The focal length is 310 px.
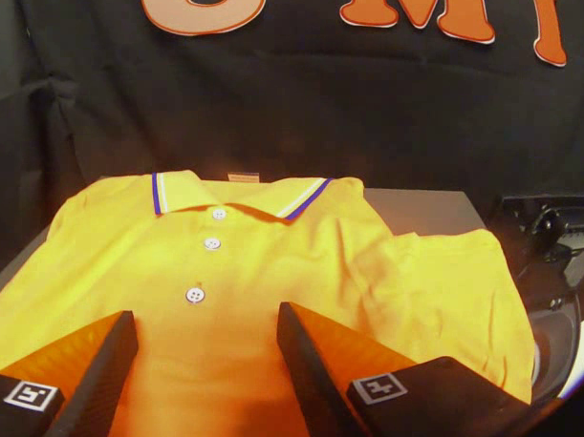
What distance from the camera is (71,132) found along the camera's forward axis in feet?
1.891

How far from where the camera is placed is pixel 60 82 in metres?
0.484

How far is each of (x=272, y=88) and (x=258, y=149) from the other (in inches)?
6.77

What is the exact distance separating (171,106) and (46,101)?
1.003ft

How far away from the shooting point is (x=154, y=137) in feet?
2.229

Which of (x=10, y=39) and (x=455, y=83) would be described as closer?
(x=10, y=39)

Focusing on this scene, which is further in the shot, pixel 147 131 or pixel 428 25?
pixel 147 131

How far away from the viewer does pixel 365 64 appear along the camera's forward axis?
21.60 inches

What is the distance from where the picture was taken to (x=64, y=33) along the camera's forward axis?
16.25 inches

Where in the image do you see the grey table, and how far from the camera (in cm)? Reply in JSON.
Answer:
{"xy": [418, 210], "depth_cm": 30.3}

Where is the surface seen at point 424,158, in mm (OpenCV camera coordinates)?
(339, -152, 699)

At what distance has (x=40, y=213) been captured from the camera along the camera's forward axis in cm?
52.8

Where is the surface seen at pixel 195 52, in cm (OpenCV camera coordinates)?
(-18.2, -39.6, 53.0)

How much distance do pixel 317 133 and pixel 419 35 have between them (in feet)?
1.163

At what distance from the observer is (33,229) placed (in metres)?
0.513

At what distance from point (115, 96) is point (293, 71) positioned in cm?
42.9

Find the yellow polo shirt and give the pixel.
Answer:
(217, 283)

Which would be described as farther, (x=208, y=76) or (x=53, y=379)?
(x=208, y=76)

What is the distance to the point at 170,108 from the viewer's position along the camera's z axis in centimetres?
62.4
